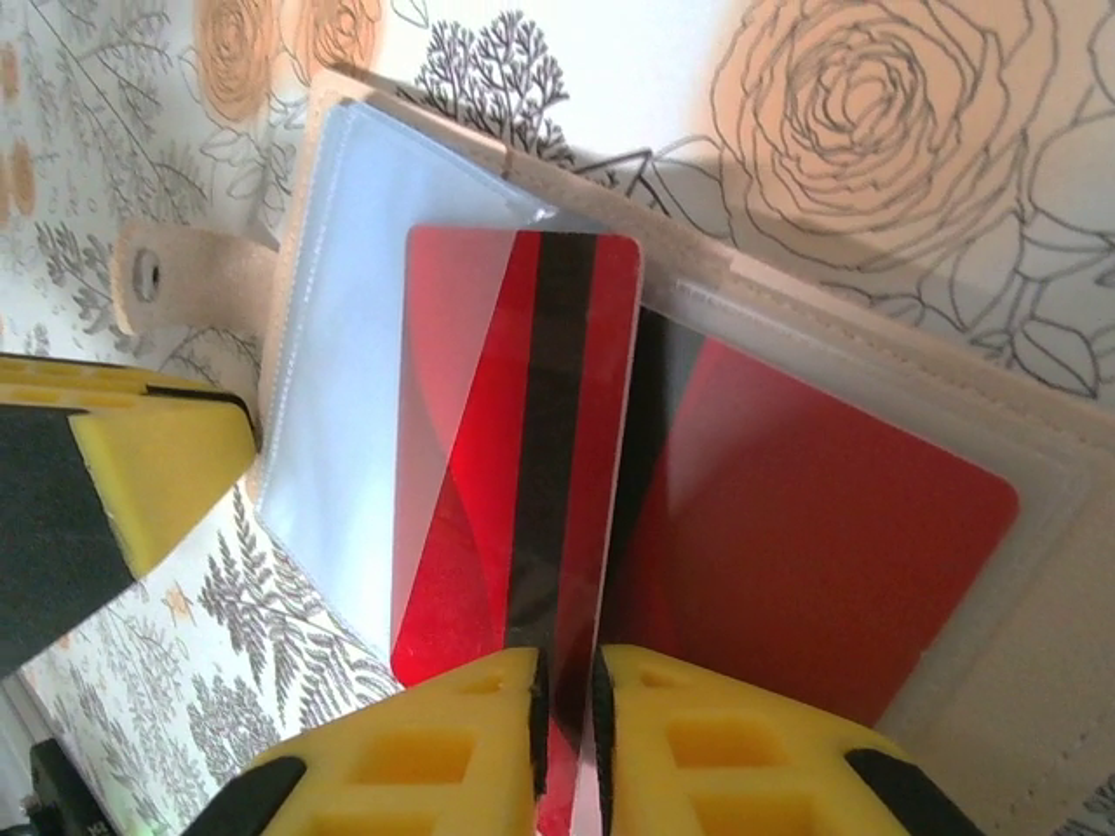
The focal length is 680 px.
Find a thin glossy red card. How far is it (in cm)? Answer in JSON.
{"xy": [807, 544], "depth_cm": 8.3}
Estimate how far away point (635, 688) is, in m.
0.076
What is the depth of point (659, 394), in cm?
9.3
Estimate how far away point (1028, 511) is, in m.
0.072
